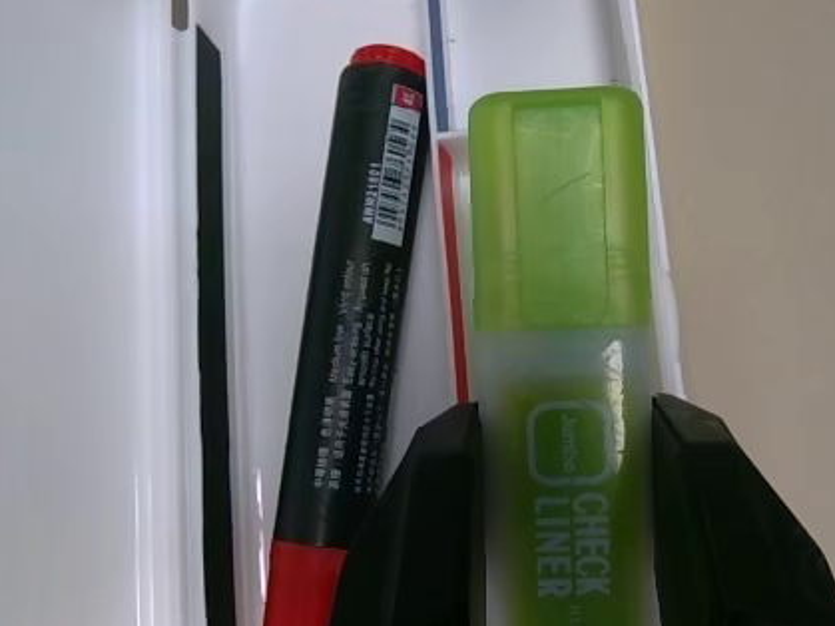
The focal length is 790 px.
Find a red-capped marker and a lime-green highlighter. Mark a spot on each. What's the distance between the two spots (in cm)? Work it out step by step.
Red-capped marker: at (339, 375), depth ≈ 13.9 cm
Lime-green highlighter: at (558, 254), depth ≈ 10.7 cm
Difference across the image ≈ 4.0 cm
Depth difference = 13.9 − 10.7 = 3.2 cm
Distance = √(difference across the image² + depth difference²) = √(4.0² + 3.2²) = 5.1 cm
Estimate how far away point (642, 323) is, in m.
0.11
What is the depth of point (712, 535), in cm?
8.4
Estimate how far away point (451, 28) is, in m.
0.16
